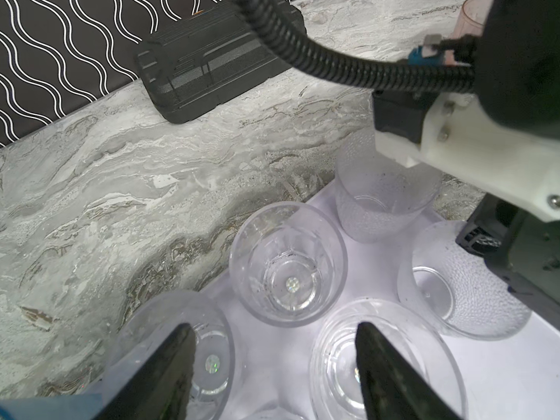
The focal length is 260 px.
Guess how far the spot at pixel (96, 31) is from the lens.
~398mm
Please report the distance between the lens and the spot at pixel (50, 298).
~288mm
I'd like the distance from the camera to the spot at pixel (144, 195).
~334mm
